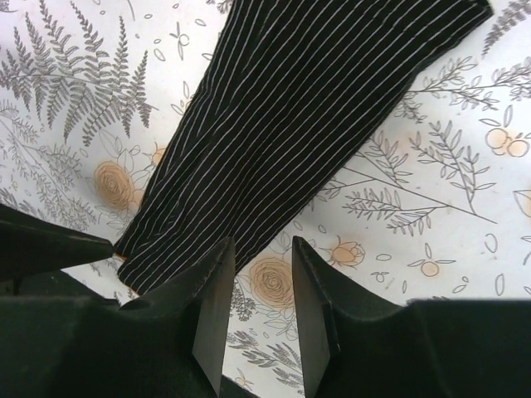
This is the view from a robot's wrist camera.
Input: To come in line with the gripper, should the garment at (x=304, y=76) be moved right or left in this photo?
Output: left
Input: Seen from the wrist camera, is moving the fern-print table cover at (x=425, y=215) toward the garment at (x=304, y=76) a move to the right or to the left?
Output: left
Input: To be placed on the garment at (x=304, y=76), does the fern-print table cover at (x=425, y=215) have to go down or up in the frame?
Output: up
